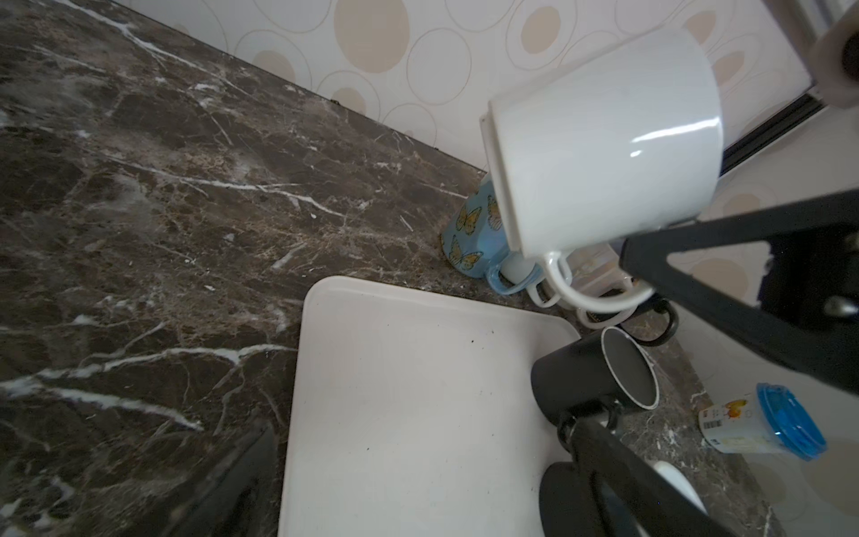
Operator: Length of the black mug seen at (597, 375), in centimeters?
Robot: 12.2 cm
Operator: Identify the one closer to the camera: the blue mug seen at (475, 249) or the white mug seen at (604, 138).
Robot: The white mug
